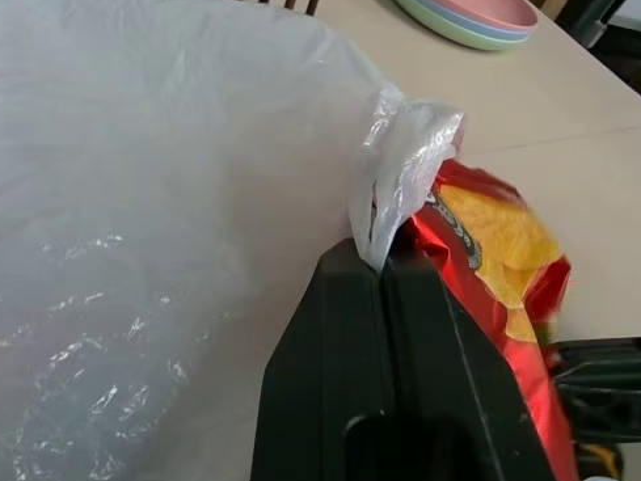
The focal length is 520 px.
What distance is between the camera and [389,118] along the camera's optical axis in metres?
0.110

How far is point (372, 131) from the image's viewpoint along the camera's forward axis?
10.7 centimetres

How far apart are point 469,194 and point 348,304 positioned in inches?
2.87

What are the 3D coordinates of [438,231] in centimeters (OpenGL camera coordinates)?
(2.1, 0.2, -9.4)

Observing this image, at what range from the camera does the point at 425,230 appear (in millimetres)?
91

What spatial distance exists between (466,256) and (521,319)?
2.5 cm

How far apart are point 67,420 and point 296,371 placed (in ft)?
0.151

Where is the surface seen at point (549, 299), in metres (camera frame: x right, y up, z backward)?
(0.065, -0.017, -0.148)

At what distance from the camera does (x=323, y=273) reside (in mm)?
77

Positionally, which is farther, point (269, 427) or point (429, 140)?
point (429, 140)

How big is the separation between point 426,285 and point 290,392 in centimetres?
2.5

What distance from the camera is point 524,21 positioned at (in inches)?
23.20

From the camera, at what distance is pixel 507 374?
6.2 centimetres

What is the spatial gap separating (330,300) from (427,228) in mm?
29

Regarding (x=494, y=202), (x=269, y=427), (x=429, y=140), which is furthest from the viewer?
(x=494, y=202)

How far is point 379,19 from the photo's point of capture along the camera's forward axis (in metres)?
0.528

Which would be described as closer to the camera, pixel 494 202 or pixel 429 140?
pixel 429 140

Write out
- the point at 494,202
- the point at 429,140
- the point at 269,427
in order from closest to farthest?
the point at 269,427 < the point at 429,140 < the point at 494,202

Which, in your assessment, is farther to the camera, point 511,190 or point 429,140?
point 511,190

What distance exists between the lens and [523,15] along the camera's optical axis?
23.54 inches

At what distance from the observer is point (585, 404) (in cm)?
16.3

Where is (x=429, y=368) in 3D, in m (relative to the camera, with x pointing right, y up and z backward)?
(0.013, -0.015, -0.062)
